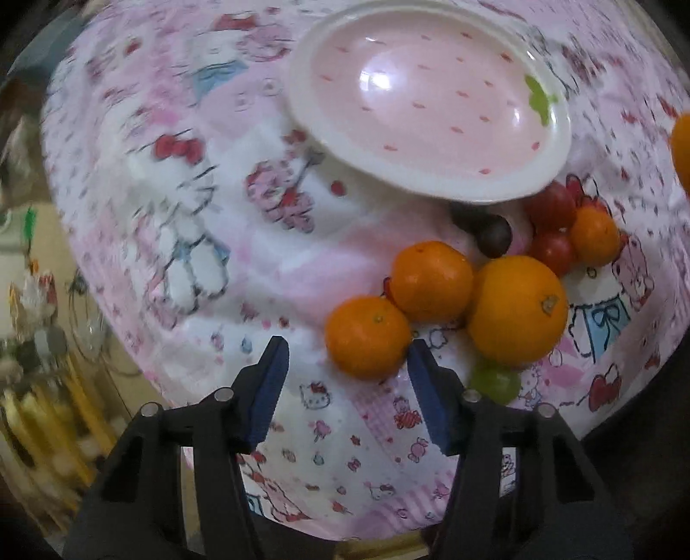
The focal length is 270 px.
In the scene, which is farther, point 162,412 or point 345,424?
point 345,424

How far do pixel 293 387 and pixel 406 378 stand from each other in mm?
66

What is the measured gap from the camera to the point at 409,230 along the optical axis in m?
0.145

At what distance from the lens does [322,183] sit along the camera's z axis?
0.464 ft

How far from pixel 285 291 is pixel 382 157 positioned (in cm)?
9.0

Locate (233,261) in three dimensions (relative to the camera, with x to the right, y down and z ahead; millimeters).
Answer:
(-62, -8, 136)

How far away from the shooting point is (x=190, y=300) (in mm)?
139

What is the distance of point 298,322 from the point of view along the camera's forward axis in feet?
0.483

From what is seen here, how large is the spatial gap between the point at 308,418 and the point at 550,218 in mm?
189

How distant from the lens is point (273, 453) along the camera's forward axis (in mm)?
137

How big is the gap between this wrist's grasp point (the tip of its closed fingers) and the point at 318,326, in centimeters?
2.4

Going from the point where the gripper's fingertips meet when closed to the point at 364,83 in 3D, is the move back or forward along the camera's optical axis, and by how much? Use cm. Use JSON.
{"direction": "forward", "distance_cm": 2.2}

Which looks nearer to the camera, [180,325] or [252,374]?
[252,374]

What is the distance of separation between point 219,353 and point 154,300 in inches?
2.37

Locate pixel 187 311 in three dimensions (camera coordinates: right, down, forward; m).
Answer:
(-0.097, 0.021, 0.141)

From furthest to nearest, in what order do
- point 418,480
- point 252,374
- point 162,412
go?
point 418,480
point 252,374
point 162,412

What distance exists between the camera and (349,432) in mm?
138

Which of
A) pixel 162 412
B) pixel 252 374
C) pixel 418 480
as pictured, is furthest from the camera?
pixel 418 480

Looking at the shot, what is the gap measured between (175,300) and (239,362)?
2.19 inches

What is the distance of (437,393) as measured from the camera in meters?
0.077

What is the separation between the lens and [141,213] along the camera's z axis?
14.5 centimetres

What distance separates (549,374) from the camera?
0.429 ft

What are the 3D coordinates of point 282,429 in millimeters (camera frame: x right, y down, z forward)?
(-38, 92, 138)

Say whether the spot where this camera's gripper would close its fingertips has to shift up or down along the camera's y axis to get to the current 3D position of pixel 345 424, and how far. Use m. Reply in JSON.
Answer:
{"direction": "down", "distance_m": 0.052}

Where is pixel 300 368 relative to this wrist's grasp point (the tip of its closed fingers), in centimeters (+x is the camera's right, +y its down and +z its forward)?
(-2.6, 1.7, 1.3)

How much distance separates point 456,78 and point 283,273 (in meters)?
0.189
